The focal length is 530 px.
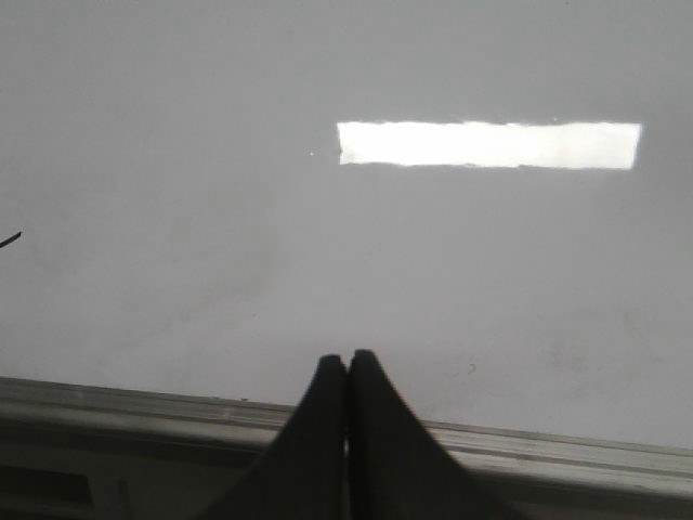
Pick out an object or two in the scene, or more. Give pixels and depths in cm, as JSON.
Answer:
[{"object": "whiteboard", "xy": [218, 239], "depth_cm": 27.5}]

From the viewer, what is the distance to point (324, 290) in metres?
0.26

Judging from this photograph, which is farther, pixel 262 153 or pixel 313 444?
pixel 262 153

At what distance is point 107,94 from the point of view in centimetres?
30.7

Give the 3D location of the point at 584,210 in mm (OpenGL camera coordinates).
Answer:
(112, 18, -256)

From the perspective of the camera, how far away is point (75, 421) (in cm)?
25.5

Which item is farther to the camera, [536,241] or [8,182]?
[8,182]

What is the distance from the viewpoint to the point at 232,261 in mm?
271

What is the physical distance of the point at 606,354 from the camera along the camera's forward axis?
23.9 centimetres

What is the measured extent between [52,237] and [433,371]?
0.700 feet

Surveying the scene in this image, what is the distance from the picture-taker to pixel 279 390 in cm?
25.2

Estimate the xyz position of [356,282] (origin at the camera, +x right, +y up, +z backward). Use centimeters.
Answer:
(0.3, -1.6, -26.1)

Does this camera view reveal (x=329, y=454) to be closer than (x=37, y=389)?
Yes

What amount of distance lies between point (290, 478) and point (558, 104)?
0.834 ft

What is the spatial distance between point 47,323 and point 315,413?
242mm

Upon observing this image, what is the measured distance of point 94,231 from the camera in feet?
0.94

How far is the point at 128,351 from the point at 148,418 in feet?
0.12

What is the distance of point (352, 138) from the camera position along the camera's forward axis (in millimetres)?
280
